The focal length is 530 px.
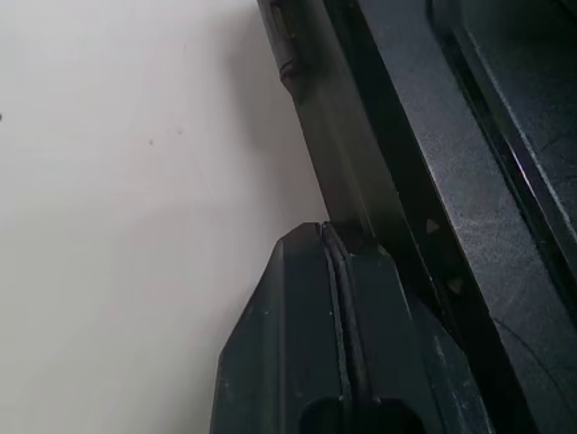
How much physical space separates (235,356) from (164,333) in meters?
0.034

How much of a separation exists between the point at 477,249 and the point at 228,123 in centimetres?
6.3

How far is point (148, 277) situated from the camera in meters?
0.097

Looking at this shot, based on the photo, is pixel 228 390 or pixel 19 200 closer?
pixel 228 390

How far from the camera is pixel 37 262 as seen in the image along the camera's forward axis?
95 mm

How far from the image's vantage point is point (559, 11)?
4.53 inches

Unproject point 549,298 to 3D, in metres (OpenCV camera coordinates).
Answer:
(0.037, 0.012, 0.076)

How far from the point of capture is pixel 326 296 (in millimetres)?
70

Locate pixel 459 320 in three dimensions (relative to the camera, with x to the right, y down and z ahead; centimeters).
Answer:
(2.4, 1.4, 7.5)

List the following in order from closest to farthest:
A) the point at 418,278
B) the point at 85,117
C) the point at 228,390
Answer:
the point at 228,390 < the point at 418,278 < the point at 85,117

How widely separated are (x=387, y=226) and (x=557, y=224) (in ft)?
0.085

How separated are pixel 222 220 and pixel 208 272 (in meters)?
0.012

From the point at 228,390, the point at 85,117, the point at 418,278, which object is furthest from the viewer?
the point at 85,117

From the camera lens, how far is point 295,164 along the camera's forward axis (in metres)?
0.117

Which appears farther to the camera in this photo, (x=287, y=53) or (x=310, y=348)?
(x=287, y=53)

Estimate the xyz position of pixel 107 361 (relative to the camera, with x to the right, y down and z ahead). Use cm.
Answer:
(-3.1, 2.5, 8.9)

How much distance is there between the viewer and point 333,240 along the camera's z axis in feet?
0.270

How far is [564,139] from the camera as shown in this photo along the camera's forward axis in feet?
0.308

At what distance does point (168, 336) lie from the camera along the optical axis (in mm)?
93

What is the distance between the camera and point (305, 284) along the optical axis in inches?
2.80

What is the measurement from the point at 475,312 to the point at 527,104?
0.044 meters

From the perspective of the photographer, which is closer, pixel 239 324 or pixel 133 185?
pixel 239 324
